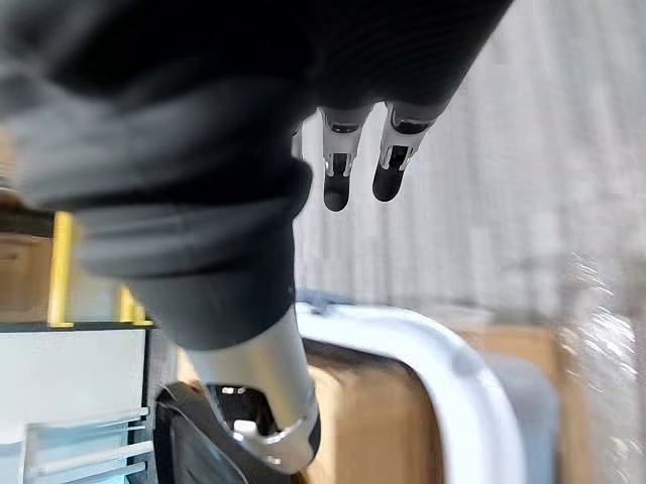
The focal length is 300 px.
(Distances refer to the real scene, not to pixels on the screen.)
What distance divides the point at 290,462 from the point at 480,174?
23.98 inches

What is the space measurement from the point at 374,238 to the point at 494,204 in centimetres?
28.0

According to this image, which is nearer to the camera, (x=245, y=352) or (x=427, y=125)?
(x=245, y=352)

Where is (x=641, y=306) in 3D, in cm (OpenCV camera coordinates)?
(40.5, 6.5, 37.0)

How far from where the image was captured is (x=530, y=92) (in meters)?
0.52

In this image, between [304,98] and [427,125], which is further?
[427,125]

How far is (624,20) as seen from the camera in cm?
41.9

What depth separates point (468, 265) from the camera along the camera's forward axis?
56.0 cm

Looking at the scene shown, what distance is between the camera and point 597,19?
1.466ft

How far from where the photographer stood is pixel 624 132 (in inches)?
16.13

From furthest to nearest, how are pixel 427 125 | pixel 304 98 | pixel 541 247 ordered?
1. pixel 541 247
2. pixel 427 125
3. pixel 304 98

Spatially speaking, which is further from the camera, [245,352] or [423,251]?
[423,251]

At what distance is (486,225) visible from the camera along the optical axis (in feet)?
1.79

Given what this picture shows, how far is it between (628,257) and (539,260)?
0.335ft

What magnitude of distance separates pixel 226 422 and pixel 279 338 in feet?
0.09

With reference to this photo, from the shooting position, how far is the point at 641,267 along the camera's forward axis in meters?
0.38

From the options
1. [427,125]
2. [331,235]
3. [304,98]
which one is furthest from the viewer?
[331,235]

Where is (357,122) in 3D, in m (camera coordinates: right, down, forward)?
(0.017, -0.052, 0.121)

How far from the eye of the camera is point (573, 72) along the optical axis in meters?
0.47

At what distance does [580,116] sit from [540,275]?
24.7cm

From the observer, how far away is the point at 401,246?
0.69 meters

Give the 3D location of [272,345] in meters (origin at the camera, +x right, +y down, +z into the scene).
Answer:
(-0.009, 0.020, 0.068)

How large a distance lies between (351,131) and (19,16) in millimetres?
106
